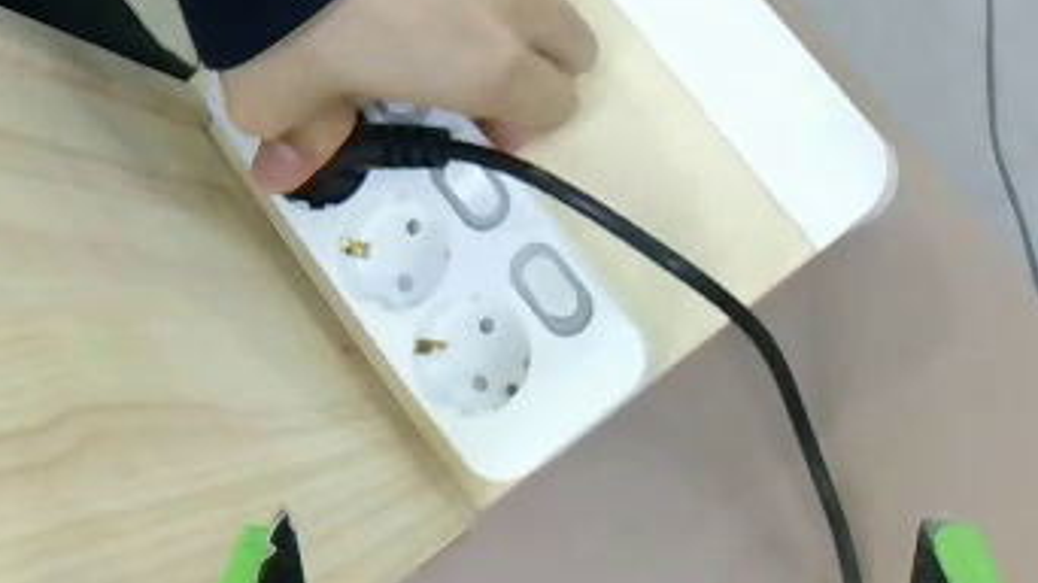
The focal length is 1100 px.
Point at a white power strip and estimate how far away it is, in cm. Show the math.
Pixel: (481, 308)
Endpoints: (381, 353), (556, 223)
Apparent size = √((556 - 381)² + (353 - 223)²) = 218 px
Physical size ≈ 7.1 cm
Distance from the camera = focal length × physical size / apparent size = 1100 × 7.1 / 218 = 35.8 cm
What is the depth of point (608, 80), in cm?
38.2
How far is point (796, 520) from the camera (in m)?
0.409
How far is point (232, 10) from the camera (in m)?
0.286
